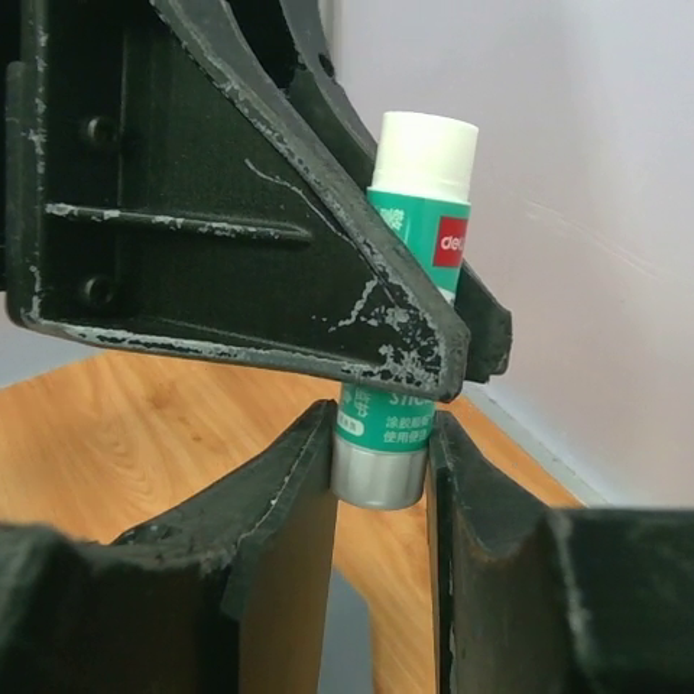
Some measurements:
<question>Where does the glue stick sit laterally compared with the fingertips? (Unit: mm)</question>
<answer>right by 9</answer>
<question>In the direction the gripper is pointing, how far off is the glue stick? (Unit: mm) Leave out the unit.</question>
<answer>10</answer>
